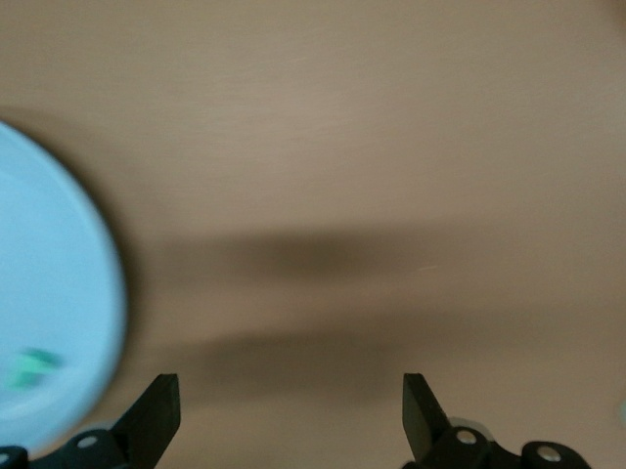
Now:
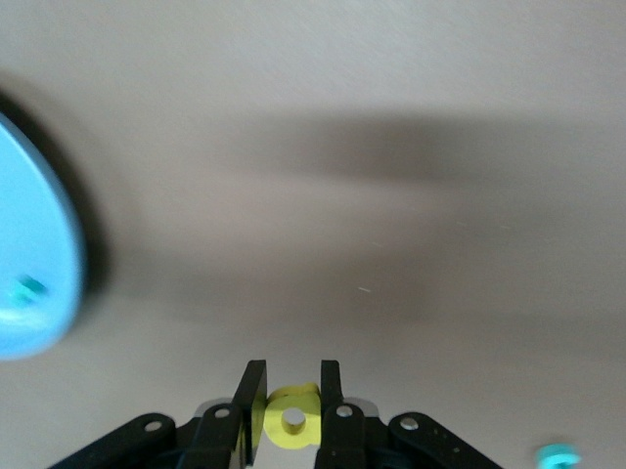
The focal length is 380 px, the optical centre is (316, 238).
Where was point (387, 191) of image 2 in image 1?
[431, 165]
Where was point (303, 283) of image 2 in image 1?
[364, 279]
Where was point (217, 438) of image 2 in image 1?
on the gripper
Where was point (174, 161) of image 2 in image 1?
[217, 173]
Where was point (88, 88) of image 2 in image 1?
[121, 112]
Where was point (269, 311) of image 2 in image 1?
[331, 321]
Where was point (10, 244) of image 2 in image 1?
[11, 309]
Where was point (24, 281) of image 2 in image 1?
[32, 352]
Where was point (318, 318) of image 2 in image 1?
[384, 315]
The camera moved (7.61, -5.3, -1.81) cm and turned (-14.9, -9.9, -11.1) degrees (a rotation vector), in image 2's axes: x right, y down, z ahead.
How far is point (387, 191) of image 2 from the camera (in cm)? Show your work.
Same point in image 1: (431, 165)
Lens distortion: small
Without the rotation = (431, 165) rotated by (14.9, 9.9, 11.1) degrees = (546, 80)
Disparity in x = 546 - 387 = 159 px
Pixels from centre = 546 - 316 = 230 px
Depth = (focal length * move right - pixels from centre * move ahead) / disparity = (380 * 7.61 - 230 * (-1.81)) / 159 = (2891.8 - (-416.3)) / 159 = 3308.1 / 159 = 20.8 cm
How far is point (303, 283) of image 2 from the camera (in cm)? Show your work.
Same point in image 1: (364, 279)
Lens distortion: small
Without the rotation = (364, 279) rotated by (14.9, 9.9, 11.1) degrees = (434, 195)
Disparity in x = 434 - 303 = 131 px
Pixels from centre = 434 - 316 = 118 px
Depth = (focal length * move right - pixels from centre * move ahead) / disparity = (380 * 7.61 - 118 * (-1.81)) / 131 = (2891.8 - (-213.58)) / 131 = 3105.38 / 131 = 23.7 cm
